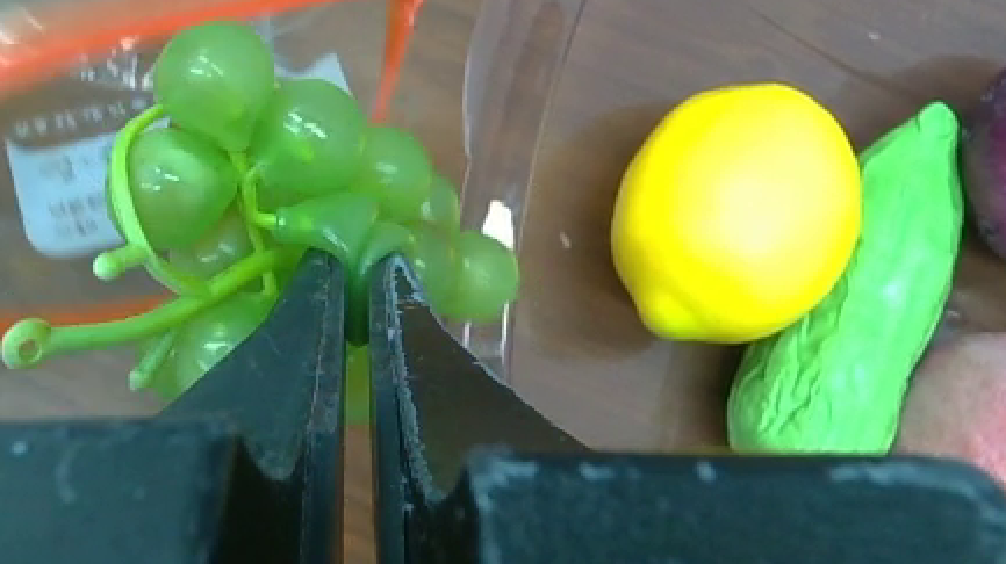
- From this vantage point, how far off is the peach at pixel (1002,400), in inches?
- 9.9 inches
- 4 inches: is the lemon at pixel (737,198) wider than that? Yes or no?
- no
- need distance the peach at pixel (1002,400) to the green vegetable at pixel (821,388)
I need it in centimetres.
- 4.7 centimetres
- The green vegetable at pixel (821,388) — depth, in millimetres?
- 262 millimetres
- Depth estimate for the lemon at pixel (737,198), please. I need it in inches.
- 9.9 inches
